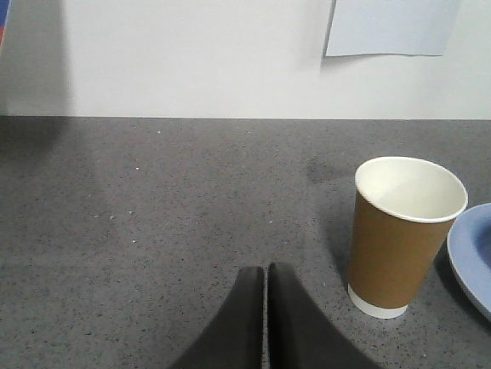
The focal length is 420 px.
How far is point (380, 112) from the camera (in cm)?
72.9
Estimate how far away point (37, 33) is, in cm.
60.8
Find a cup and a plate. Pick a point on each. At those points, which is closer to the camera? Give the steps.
Cup: at (411, 199), depth ~ 38.0 cm
Plate: at (481, 268), depth ~ 42.9 cm
Comparison: 38.0 < 42.9
Answer: cup
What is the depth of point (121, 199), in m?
0.509
